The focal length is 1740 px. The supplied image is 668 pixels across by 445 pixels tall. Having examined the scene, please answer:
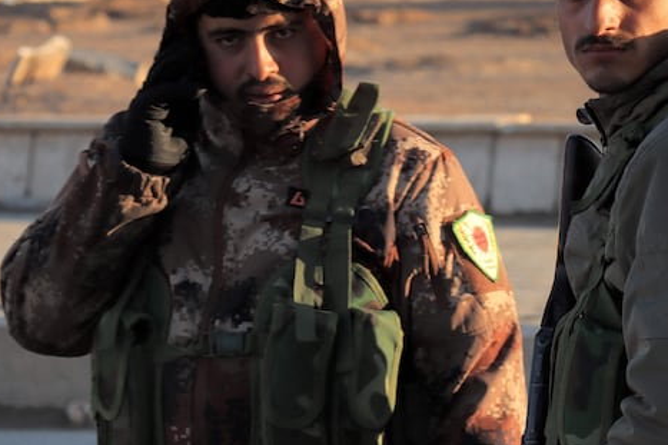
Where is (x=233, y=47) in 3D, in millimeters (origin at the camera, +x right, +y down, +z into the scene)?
(-173, -301, 3006)

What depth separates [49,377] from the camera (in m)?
7.57

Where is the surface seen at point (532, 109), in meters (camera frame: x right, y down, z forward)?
(1.98, -1.13, 17.32)

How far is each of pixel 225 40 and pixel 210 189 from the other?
261 millimetres

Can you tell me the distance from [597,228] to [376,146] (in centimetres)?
66

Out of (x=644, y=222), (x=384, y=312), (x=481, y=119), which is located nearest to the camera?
(x=644, y=222)

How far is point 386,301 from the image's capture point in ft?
9.44

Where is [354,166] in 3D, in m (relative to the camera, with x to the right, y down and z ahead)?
(0.03, -0.09, 2.91)

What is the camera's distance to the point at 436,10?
36.7 metres

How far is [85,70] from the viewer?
838 inches

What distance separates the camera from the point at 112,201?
289 cm

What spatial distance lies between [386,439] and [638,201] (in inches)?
32.5

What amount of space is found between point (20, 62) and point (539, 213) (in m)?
10.4

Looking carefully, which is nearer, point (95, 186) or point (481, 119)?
point (95, 186)

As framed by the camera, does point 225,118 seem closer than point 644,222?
No

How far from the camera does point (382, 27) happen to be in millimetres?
31519

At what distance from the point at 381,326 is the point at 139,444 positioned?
0.45 metres

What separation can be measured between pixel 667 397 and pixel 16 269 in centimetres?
136

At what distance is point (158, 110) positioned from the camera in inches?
115

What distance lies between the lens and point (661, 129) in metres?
2.19

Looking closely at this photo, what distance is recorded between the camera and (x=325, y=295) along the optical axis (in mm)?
2833

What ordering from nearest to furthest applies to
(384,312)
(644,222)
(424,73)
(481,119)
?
1. (644,222)
2. (384,312)
3. (481,119)
4. (424,73)

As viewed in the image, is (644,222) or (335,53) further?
(335,53)
